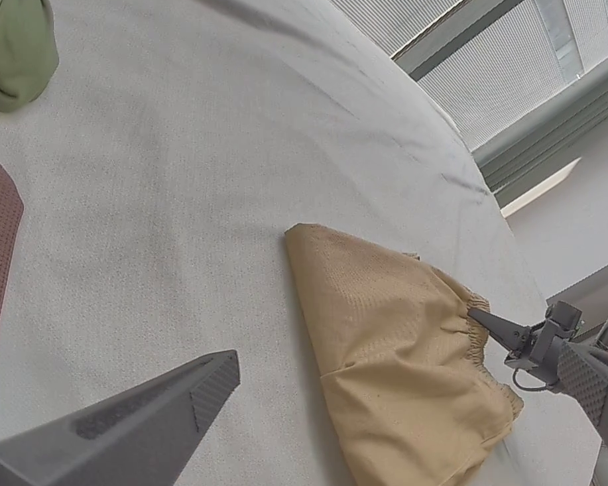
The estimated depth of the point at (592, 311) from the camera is 188.2 centimeters.
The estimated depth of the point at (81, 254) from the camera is 18.9 centimeters.
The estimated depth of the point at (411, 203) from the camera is 54.8 centimeters.
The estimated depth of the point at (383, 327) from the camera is 27.1 centimeters.
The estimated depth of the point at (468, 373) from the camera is 30.1 centimeters.
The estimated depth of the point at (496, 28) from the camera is 110.8 centimeters.
